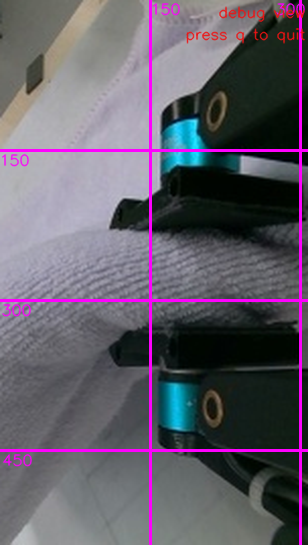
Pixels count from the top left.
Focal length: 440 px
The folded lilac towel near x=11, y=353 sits 0.09 m from the camera.
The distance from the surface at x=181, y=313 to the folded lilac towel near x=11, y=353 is 0.04 m.
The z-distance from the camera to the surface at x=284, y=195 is 0.08 m.
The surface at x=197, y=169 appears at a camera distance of 0.08 m.
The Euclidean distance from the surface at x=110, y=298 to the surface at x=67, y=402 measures 0.03 m.
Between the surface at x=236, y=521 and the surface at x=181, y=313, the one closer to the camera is the surface at x=181, y=313.
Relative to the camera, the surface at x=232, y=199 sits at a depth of 0.08 m.
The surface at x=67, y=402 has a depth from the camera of 0.10 m.
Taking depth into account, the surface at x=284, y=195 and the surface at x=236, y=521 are 0.09 m apart.
